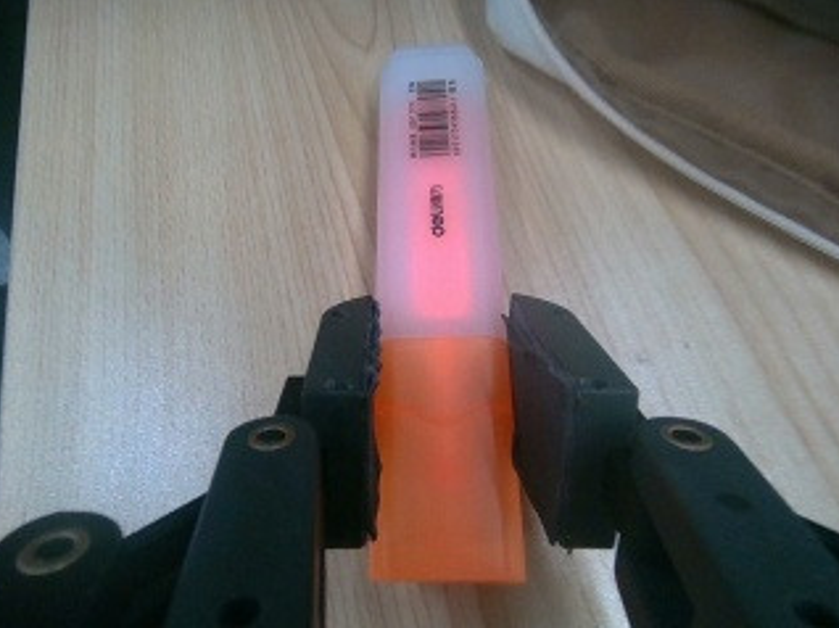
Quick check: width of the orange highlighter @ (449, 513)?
1.9 centimetres.

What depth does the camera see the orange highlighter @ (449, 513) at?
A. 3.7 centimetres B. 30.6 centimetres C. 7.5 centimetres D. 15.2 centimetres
C.

